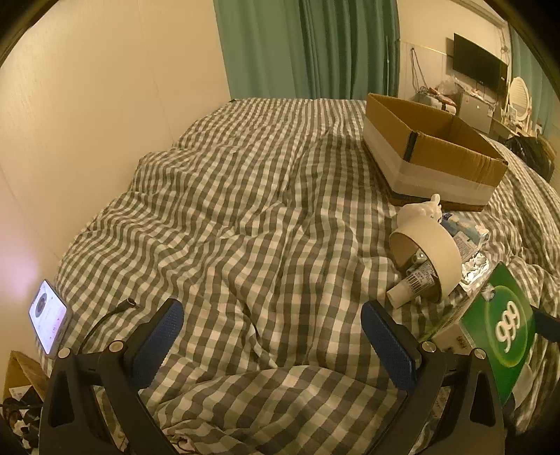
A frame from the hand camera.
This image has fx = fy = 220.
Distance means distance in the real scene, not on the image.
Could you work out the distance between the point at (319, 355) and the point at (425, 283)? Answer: 116 mm
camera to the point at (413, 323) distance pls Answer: 148 mm
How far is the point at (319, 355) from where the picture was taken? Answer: 158 mm
